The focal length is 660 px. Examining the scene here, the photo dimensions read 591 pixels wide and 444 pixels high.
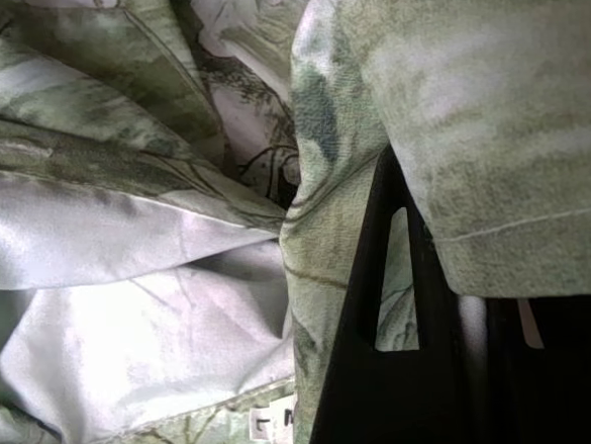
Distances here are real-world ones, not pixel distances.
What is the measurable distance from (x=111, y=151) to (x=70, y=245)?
32 mm

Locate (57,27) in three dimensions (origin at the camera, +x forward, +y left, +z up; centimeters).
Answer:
(24.8, 8.6, 7.1)

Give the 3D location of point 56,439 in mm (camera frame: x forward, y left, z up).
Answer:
(212, 71, -65)

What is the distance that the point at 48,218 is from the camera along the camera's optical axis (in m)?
0.189

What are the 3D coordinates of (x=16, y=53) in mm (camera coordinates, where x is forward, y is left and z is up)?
(216, 86, 53)

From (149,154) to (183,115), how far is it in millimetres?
54

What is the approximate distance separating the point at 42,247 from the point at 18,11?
0.093 meters

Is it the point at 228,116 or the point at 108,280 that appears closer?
the point at 108,280

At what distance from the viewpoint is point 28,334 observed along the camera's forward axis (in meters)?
0.216

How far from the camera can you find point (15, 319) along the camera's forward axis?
0.725 ft

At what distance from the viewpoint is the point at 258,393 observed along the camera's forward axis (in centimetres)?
21.5

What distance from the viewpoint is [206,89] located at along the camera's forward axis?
11.32 inches

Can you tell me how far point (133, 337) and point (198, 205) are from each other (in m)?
0.046

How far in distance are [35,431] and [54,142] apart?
86 millimetres

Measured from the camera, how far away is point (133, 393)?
21.5 cm

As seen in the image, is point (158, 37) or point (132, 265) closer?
point (132, 265)

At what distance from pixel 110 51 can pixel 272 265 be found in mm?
108

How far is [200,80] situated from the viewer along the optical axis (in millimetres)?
278

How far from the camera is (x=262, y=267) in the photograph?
0.719 feet

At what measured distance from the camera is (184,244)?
0.663 ft
